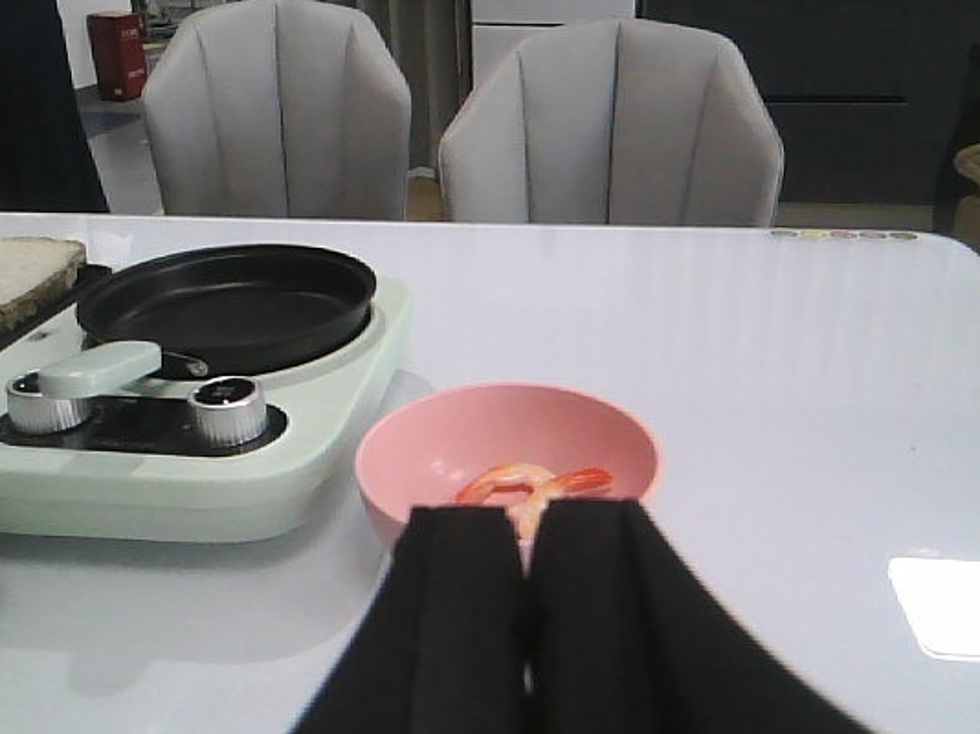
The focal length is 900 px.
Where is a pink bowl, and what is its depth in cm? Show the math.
Position in the image: (450, 435)
Edge pixels: (359, 480), (644, 426)
Apparent span = √((644 - 359)² + (480 - 426)²) = 290 px
Physical span ≈ 13.3 cm
Distance from the camera = focal length · physical span / apparent span = 900 · 13.3 / 290 = 41.3 cm
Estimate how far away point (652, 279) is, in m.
0.768
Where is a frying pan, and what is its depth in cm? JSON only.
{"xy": [246, 309], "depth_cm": 55.6}
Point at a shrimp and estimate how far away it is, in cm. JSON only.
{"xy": [586, 481], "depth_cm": 41.9}
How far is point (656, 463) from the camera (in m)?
0.384
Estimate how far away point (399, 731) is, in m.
0.072
